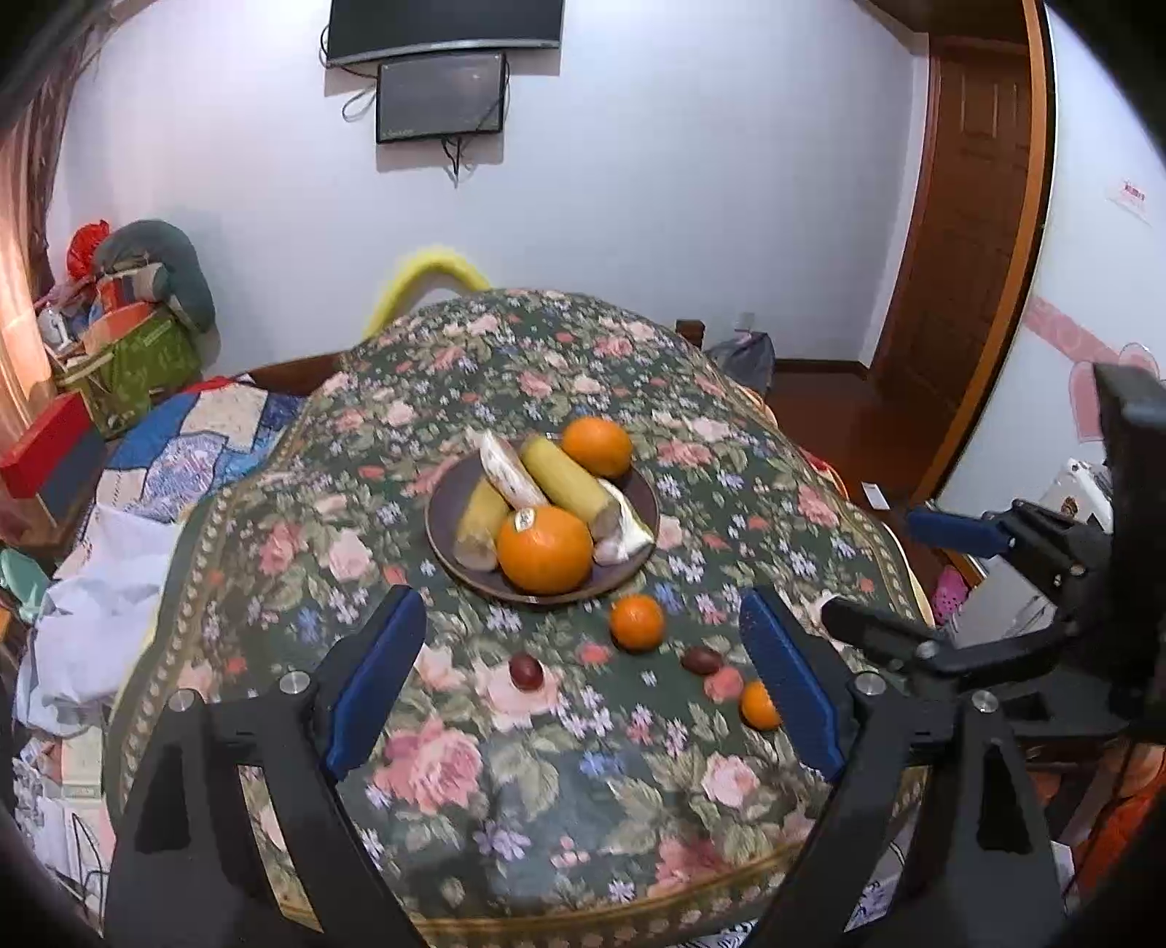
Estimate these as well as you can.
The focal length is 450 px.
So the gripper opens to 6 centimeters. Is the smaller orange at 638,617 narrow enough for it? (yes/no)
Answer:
yes
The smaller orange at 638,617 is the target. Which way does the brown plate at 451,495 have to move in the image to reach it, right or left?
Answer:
right
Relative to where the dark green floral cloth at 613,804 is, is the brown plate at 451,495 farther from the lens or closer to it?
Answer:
farther
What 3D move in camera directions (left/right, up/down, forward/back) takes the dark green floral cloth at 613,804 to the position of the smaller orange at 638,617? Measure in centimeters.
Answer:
right 1.9 centimeters, up 8.8 centimeters, forward 8.1 centimeters
